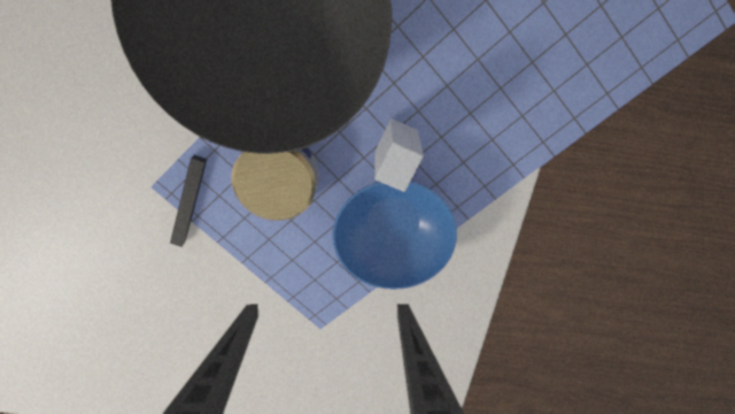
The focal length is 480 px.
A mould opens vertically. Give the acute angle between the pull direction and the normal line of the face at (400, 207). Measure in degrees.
0
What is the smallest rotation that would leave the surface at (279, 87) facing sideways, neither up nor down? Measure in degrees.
58
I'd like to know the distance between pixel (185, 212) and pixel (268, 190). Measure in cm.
10.7
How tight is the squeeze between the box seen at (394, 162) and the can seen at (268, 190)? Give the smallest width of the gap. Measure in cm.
6.2
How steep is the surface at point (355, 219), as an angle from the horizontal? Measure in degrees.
39
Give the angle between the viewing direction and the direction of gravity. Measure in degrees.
26
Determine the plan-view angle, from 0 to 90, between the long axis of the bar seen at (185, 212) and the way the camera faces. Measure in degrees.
19
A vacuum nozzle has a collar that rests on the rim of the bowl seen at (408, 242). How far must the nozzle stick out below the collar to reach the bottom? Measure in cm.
3.7
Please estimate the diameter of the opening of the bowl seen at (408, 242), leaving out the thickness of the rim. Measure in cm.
12.3
